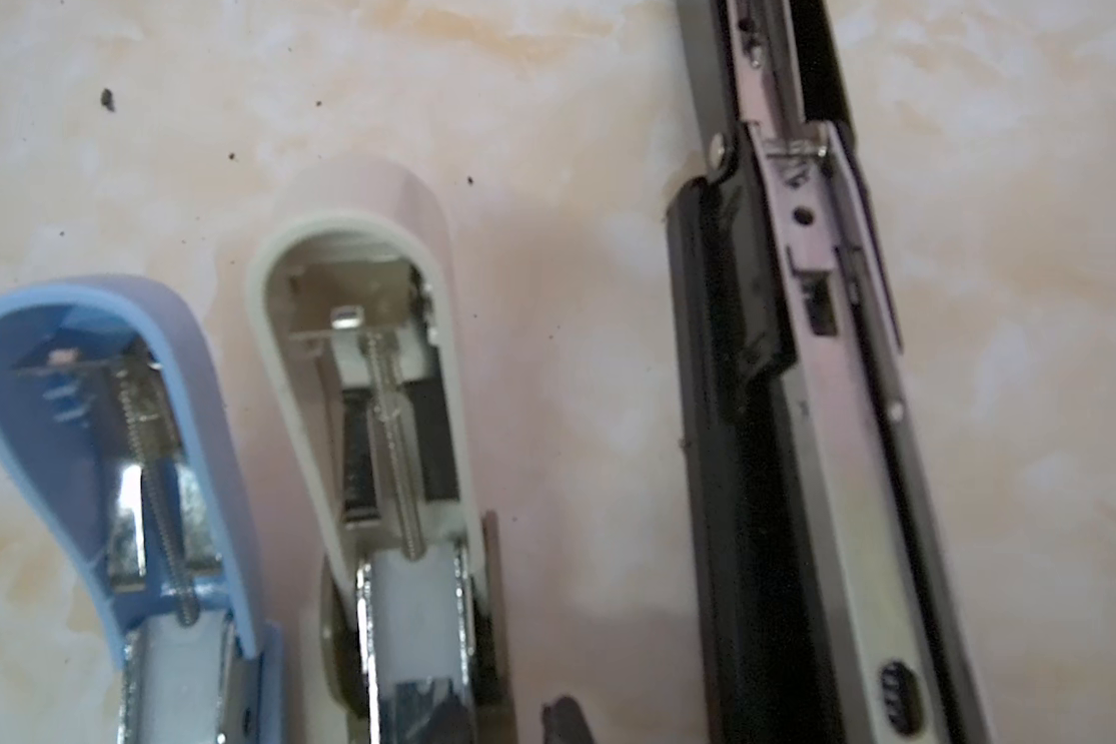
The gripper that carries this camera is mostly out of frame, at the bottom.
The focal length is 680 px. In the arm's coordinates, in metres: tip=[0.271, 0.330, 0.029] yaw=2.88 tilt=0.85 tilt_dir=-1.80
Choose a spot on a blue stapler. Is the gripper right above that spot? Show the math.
Blue stapler: pixel (86, 355)
Spot straight below the gripper: (499, 728)
Error right in the image ≈ -0.050 m
Error up in the image ≈ 0.043 m
Image right, in the arm's axes = (cos(yaw), sin(yaw)) = (cos(2.88), sin(2.88)) = (-0.966, 0.259)
Image up, in the arm's axes = (-sin(yaw), cos(yaw)) = (-0.259, -0.966)
Move = error right × image right + error up × image up = -0.050 × (-0.966, 0.259) + 0.043 × (-0.259, -0.966) = (0.037, -0.054) m
Goal = tip + move = (0.271, 0.330) + (0.037, -0.054) = (0.308, 0.276) m
Length of the move = √(0.037² + (-0.054)²) = 0.065 m
Lined up (within 0.02 m)? 0.065 ≥ 0.02, so no
